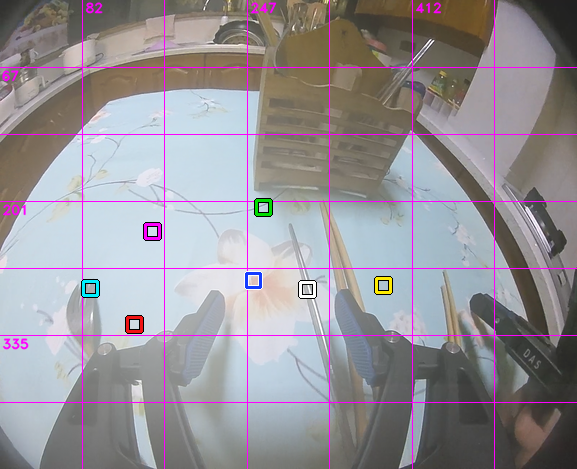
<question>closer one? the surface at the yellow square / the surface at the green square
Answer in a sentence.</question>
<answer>From the camera's viewpoint, the closer of the surface at the yellow square and the surface at the green square is the surface at the yellow square.</answer>
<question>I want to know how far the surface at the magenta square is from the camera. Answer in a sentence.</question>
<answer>The camera sees the surface at the magenta square at a depth of 16.8 cm.</answer>
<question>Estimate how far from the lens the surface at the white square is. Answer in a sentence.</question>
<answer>The camera is separated from the surface at the white square by 16.4 cm.</answer>
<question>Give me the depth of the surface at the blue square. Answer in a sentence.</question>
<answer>The estimated depth of the surface at the blue square from the camera is 16.1 cm.</answer>
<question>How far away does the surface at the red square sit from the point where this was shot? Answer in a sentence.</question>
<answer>The z-distance from the camera to the surface at the red square is 12.1 cm.</answer>
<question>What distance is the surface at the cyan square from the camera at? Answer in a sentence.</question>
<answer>The range from the camera to the surface at the cyan square is 12.5 cm.</answer>
